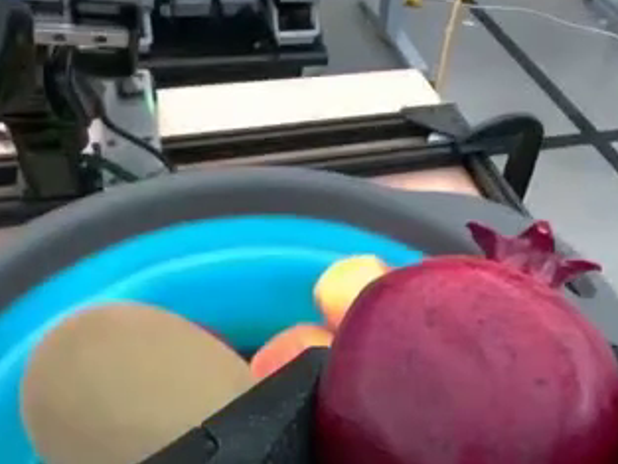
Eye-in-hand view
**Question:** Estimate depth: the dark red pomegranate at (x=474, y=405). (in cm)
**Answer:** approx. 7.5 cm

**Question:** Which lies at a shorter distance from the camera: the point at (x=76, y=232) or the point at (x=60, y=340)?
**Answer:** the point at (x=60, y=340)

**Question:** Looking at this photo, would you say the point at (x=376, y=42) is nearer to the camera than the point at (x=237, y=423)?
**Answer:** no

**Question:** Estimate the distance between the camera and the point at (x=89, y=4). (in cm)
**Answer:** approx. 35.9 cm

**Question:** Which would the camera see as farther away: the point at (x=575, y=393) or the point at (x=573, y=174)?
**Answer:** the point at (x=573, y=174)

